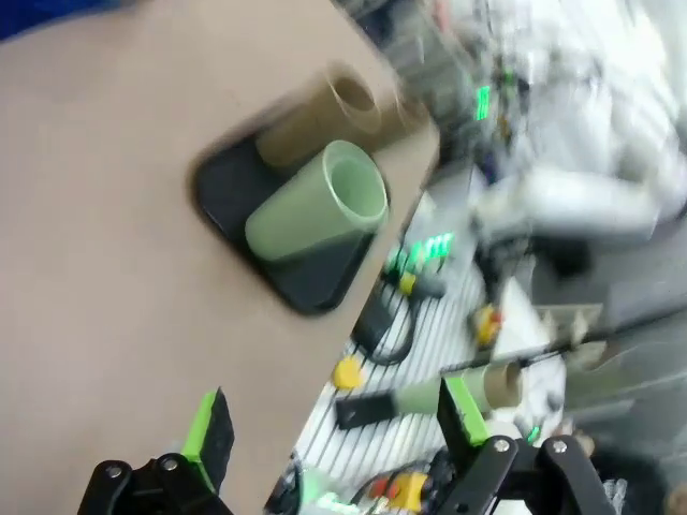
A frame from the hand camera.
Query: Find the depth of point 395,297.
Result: 86.8cm
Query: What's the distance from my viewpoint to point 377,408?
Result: 69.9cm
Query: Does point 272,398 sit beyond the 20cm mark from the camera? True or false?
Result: true
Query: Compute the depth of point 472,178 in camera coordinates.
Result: 229.4cm
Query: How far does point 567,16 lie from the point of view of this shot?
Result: 185.9cm
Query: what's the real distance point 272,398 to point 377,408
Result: 34.1cm
